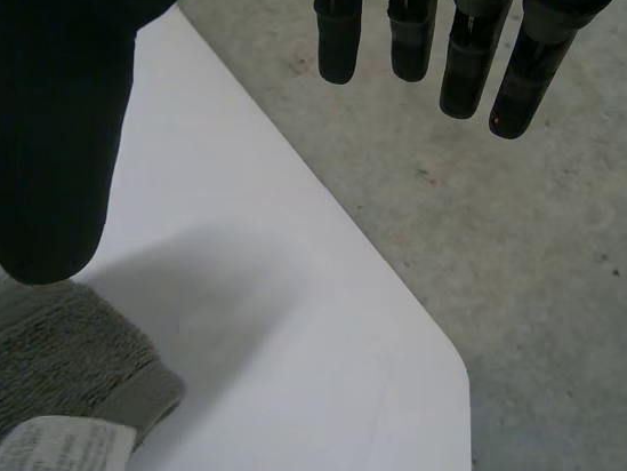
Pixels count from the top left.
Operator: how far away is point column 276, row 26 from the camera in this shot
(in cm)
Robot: I'd say 55.5 cm.
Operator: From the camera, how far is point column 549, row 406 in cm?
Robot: Approximately 58.2 cm.
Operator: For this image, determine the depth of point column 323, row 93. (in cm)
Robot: Depth: 56.0 cm.
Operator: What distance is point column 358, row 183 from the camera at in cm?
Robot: Roughly 57.8 cm from the viewpoint.
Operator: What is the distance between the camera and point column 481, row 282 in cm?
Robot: About 56.5 cm from the camera.
